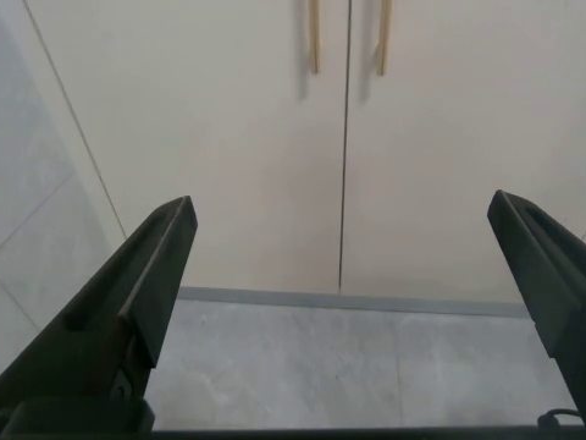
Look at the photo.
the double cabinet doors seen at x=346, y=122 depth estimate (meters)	0.554
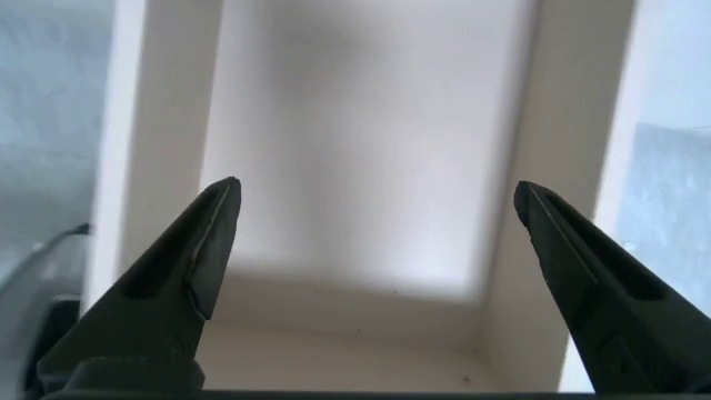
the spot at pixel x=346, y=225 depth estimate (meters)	0.396
